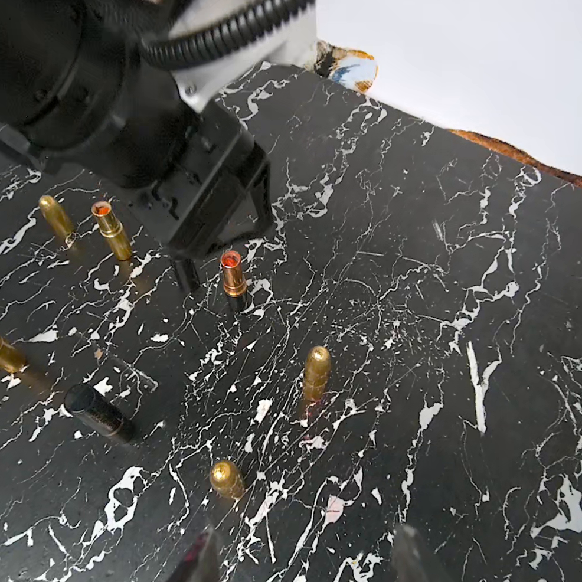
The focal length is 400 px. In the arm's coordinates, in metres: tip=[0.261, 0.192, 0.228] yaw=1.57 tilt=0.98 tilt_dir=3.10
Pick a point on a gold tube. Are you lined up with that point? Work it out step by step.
Gold tube: pixel (226, 479)
Going straight down, the gripper lands at: (295, 561)
Error right in the picture ≈ -0.044 m
Error up in the picture ≈ 0.040 m
Picture right, in the arm's axes = (cos(yaw), sin(yaw)) = (cos(1.57), sin(1.57)) = (0.001, 1.000)
Picture up, in the arm's axes = (-sin(yaw), cos(yaw)) = (-1.000, 0.001)
Move = error right × picture right + error up × picture up = -0.044 × (0.001, 1.000) + 0.040 × (-1.000, 0.001) = (-0.040, -0.044) m
New position = tip + move = (0.261, 0.192) + (-0.040, -0.044) = (0.221, 0.148) m
Distance to move = √((-0.040)² + (-0.044)²) = 0.059 m
Lined up (within 0.02 m)? 0.059 ≥ 0.02, so no
